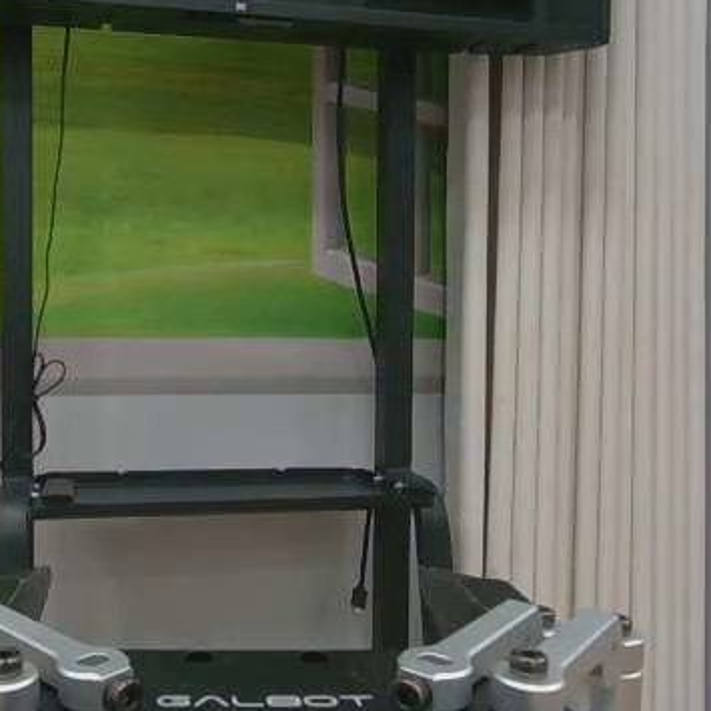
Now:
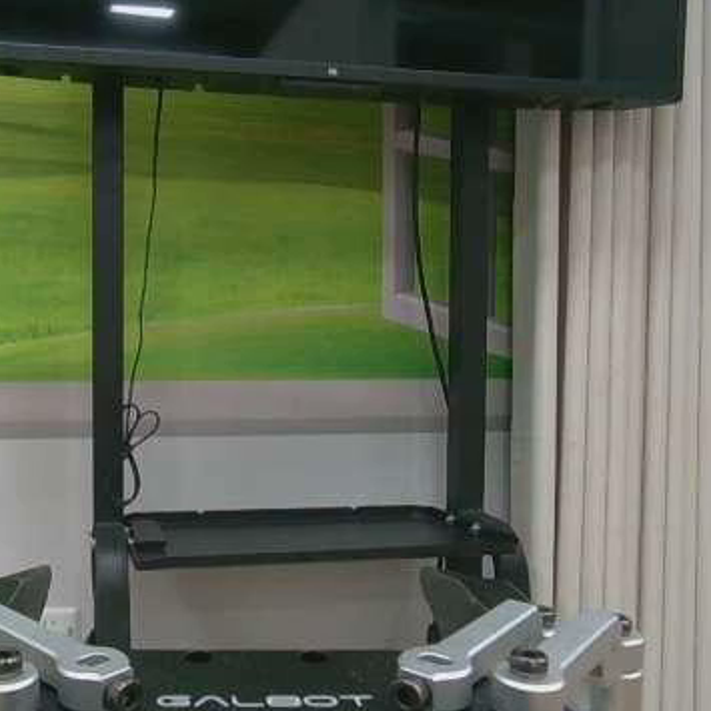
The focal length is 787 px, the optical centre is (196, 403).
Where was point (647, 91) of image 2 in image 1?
[573, 32]
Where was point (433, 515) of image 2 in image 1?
[362, 477]
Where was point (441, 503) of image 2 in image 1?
[369, 464]
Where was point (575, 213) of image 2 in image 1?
[504, 163]
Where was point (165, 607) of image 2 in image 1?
[86, 572]
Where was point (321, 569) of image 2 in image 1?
[248, 535]
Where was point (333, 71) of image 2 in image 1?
[241, 6]
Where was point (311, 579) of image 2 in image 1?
[238, 545]
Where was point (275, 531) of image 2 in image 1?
[186, 487]
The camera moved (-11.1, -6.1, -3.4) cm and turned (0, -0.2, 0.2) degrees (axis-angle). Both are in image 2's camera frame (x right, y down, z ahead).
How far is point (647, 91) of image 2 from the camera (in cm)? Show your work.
In image 1: (573, 32)
Lens distortion: too large to triangulate
Estimated depth ≈ 98.9 cm
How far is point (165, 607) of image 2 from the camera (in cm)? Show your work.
In image 1: (86, 572)
Lens distortion: small
Corrected for the turn = (86, 572) rotated by (0, 0.2, -0.2) degrees = (89, 572)
Parallax in x = 89 − 165 = -76 px
Pixels from centre = 89 − 196 = -107 px
Depth = (focal length × move right − pixels from centre × move ahead) / parallax = (787 × (-11.1) − (-107) × (-3.4)) / (-76) = (-8735.7 − 363.8) / (-76) = -9099.5 / (-76) = 119.7 cm
